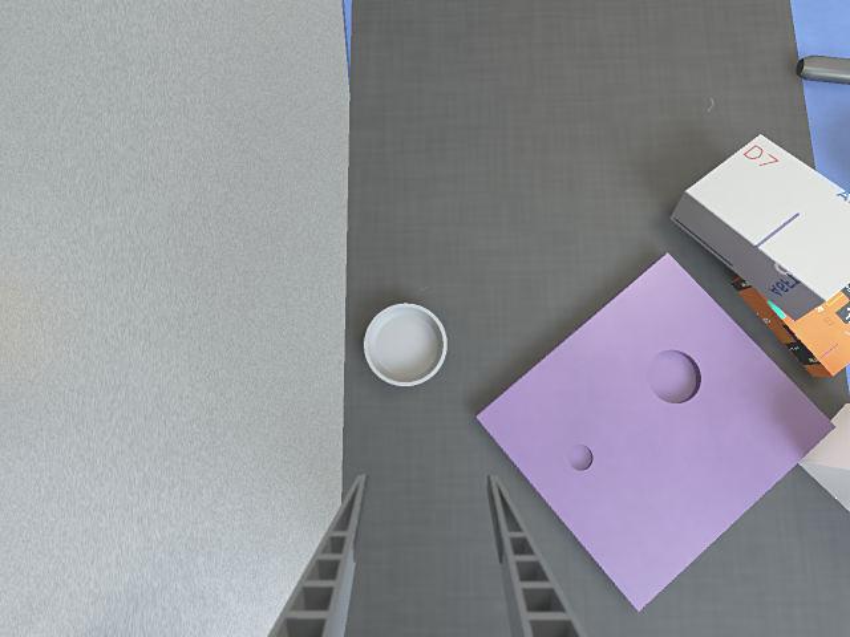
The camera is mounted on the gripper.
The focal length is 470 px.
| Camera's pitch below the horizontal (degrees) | 81 |
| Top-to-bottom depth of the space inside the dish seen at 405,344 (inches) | 0.4 |
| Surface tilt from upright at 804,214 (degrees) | 75 |
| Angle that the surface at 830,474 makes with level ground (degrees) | 90 |
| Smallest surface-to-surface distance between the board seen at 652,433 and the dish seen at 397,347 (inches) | 1.4 |
